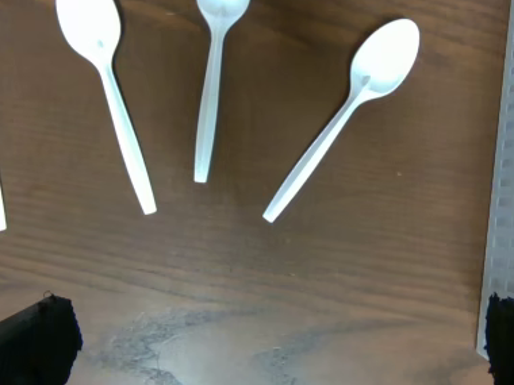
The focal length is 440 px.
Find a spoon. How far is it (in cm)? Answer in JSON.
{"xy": [383, 62], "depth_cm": 30.6}
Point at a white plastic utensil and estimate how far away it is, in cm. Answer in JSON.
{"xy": [88, 15], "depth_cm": 29.0}
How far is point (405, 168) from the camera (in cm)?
30.7
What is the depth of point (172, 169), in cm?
29.1
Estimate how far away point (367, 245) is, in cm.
29.8
